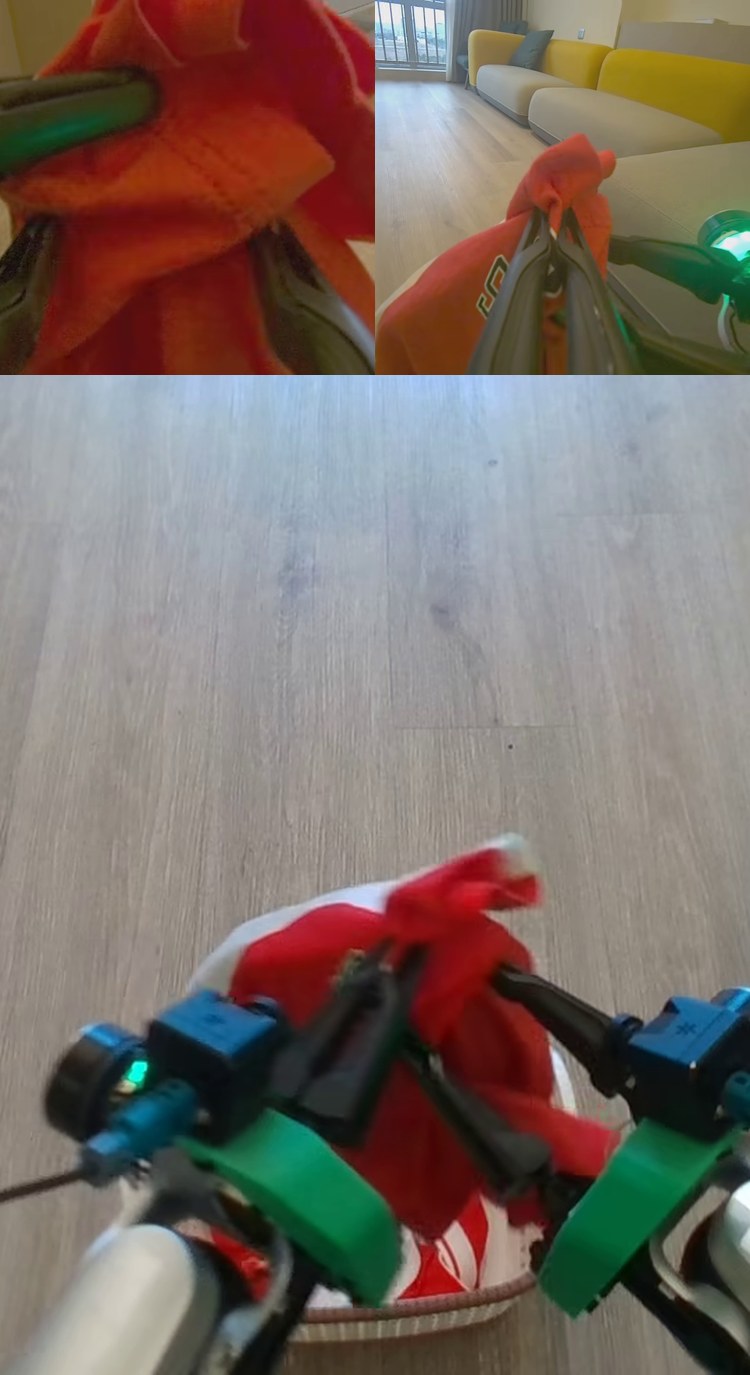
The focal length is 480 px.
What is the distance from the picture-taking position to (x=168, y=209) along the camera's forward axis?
95 mm

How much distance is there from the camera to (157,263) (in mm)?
97

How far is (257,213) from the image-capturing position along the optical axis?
0.307 feet

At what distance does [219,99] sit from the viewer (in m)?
0.101

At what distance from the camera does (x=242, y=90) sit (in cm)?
10.0

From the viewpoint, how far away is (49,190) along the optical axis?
97 mm

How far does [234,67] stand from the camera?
0.100m

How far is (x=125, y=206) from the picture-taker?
95mm

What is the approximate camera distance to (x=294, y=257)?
0.095 meters
